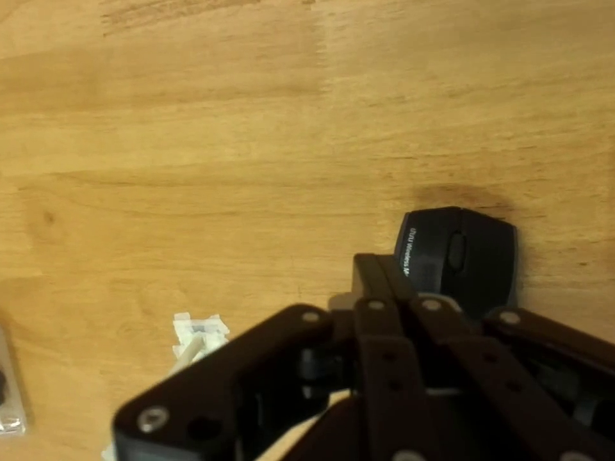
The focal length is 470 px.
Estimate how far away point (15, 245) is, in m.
0.362
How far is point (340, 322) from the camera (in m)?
0.129
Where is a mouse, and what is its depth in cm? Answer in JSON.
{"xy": [484, 262], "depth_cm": 22.5}
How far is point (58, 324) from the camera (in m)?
0.371
